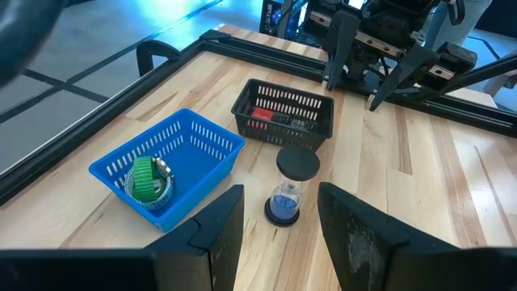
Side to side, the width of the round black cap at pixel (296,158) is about 0.045 m.
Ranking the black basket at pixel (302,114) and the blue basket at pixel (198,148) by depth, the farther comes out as the black basket.
